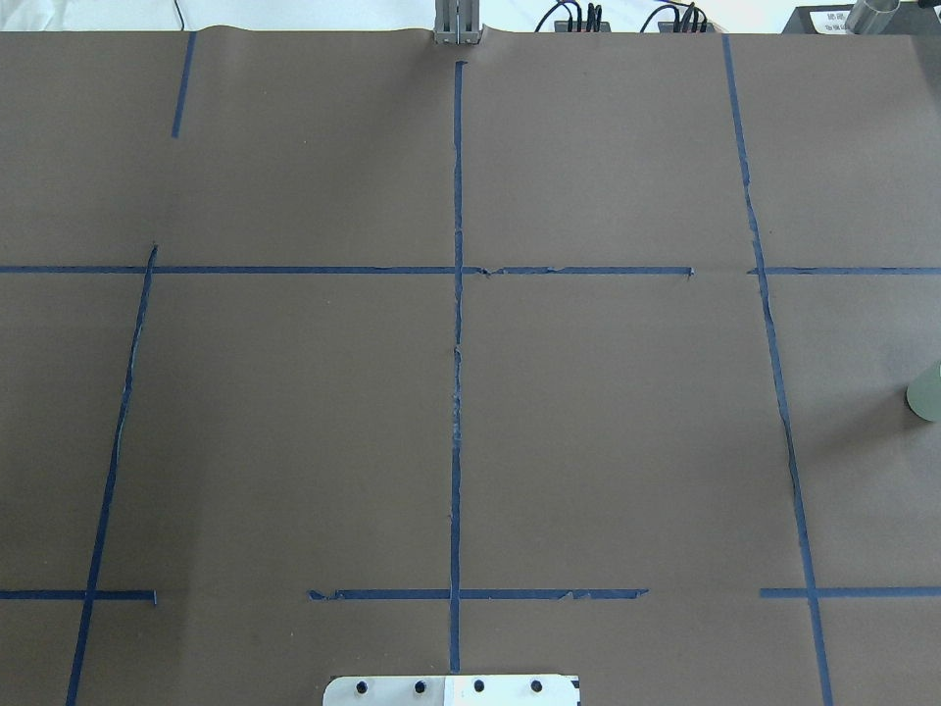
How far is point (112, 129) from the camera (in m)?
0.974
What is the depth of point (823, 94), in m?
1.000
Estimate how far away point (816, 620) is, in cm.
74.8
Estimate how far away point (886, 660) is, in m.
0.735
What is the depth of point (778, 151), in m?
0.973
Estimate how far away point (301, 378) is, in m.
0.849
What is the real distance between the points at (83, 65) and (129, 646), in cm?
82.1
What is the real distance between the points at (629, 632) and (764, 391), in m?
0.332
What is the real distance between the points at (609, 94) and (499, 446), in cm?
54.5
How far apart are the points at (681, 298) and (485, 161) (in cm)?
32.8
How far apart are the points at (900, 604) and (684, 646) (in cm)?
24.9
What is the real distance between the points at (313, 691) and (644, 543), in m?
0.392
